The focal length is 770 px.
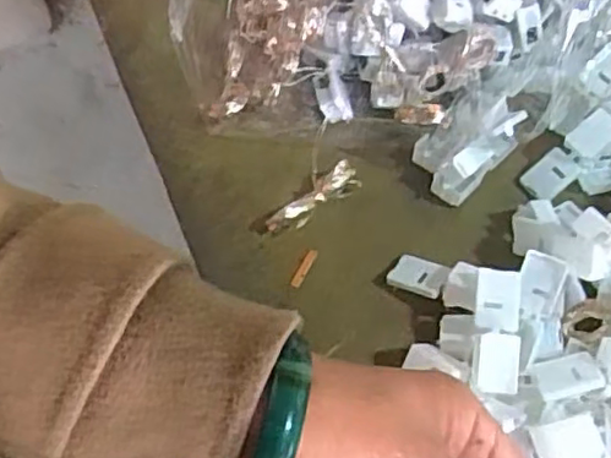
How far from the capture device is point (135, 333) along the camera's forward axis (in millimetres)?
248

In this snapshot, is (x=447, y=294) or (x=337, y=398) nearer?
(x=337, y=398)

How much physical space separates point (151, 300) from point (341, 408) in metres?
0.071

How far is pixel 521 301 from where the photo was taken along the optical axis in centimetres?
33.8

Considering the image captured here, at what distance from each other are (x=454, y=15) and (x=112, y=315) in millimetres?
240

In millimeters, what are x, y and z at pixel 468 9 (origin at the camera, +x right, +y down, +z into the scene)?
(84, -113, 388)

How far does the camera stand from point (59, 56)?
1308mm

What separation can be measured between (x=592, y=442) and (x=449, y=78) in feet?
0.630

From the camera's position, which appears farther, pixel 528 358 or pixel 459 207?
pixel 459 207

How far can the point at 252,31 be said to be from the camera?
43.4 cm

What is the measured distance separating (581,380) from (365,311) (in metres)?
0.104

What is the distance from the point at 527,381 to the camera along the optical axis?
1.094ft

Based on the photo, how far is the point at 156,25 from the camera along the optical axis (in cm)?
44.6

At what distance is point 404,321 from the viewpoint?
14.51 inches

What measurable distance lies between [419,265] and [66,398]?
0.182m

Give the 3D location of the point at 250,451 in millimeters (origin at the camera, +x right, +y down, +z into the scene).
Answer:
(-17, 70, 246)

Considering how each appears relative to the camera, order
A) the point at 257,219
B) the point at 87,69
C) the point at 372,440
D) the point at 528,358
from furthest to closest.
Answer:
the point at 87,69 > the point at 257,219 > the point at 528,358 > the point at 372,440

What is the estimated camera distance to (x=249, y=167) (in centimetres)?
40.2

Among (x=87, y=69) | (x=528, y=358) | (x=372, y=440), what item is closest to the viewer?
(x=372, y=440)

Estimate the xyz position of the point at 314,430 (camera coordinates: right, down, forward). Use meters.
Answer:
(0.003, 0.062, 0.239)

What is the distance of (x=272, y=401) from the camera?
0.798 feet

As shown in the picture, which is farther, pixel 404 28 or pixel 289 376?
pixel 404 28

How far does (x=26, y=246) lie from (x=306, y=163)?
0.173 m
